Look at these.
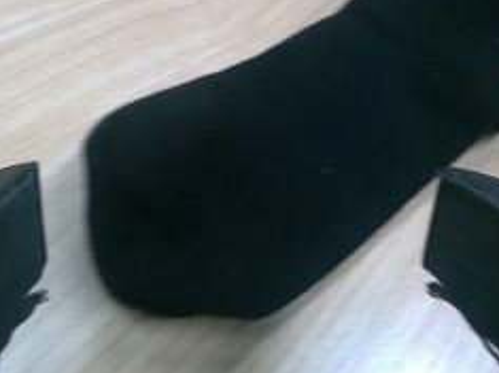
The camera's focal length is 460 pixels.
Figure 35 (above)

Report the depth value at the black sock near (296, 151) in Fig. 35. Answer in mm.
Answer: 170
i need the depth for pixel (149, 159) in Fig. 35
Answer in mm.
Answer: 148
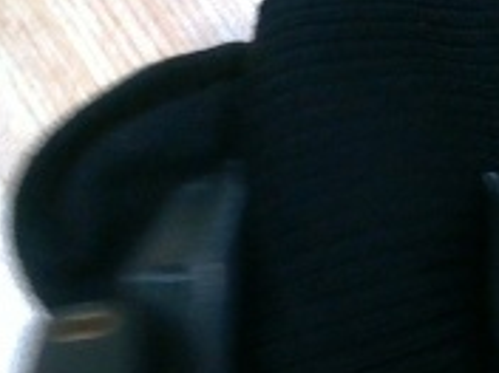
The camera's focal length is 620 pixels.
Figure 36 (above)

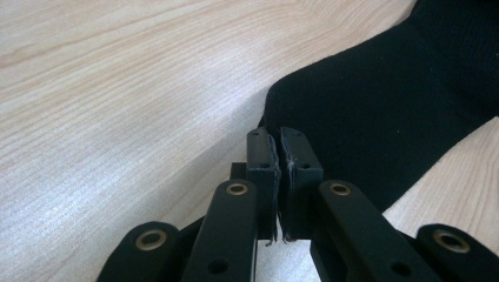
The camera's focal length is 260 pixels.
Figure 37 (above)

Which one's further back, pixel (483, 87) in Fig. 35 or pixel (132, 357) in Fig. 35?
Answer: pixel (483, 87) in Fig. 35
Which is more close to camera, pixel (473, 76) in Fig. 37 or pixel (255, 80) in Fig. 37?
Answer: pixel (255, 80) in Fig. 37
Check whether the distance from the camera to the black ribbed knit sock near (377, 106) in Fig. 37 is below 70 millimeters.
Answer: Nope.
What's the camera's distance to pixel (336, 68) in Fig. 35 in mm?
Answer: 196
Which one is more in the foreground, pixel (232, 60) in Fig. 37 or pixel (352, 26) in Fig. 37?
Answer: pixel (232, 60) in Fig. 37
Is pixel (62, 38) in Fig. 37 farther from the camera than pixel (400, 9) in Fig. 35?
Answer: Nope.
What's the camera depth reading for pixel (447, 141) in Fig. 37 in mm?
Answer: 155
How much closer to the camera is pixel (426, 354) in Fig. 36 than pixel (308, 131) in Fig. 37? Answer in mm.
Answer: 42
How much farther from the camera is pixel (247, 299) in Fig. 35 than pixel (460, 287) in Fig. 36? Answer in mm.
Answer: 57
